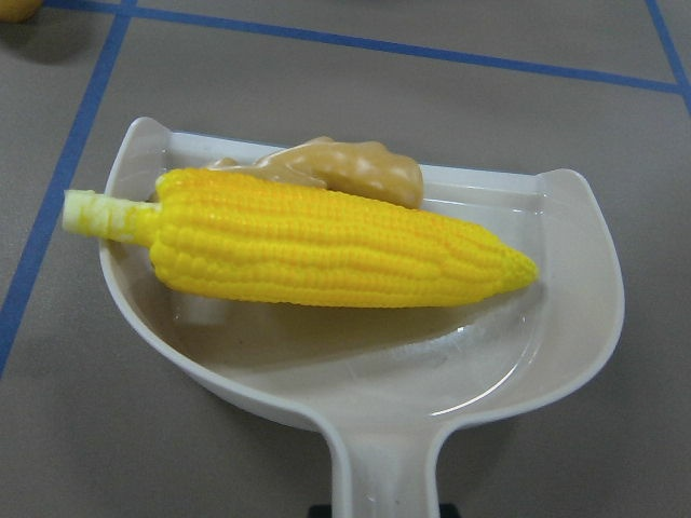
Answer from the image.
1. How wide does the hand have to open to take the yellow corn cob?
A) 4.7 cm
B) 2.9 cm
A
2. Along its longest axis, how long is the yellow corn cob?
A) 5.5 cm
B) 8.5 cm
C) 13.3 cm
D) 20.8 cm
D
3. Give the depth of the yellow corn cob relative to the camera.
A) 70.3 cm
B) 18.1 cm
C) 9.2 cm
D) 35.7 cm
B
